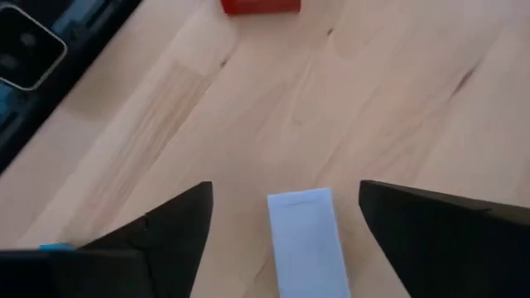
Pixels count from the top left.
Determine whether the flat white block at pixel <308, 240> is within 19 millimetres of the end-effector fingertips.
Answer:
No.
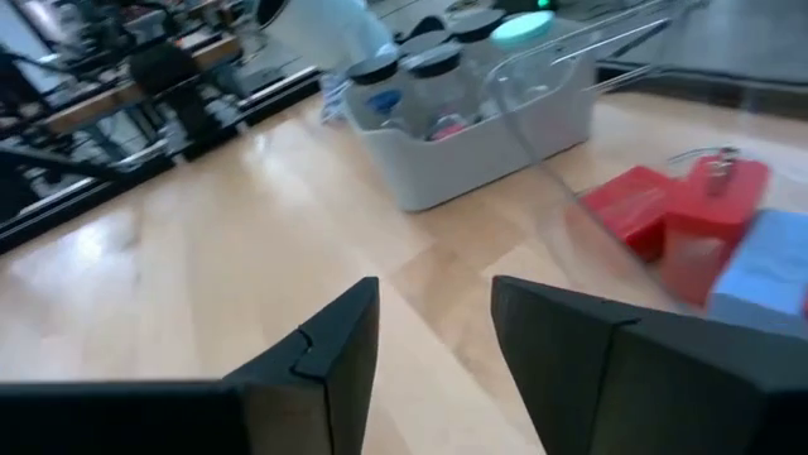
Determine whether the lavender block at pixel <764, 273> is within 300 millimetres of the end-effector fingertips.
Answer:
Yes.
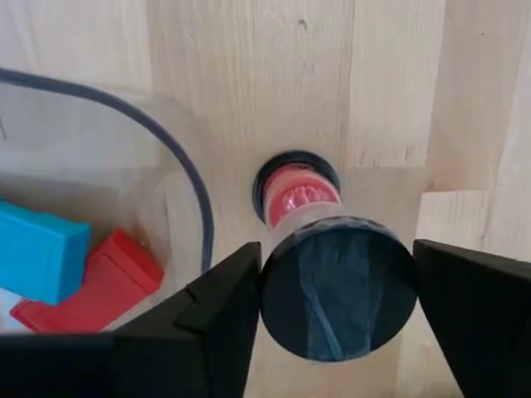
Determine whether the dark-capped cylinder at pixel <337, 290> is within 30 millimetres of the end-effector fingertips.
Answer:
Yes.
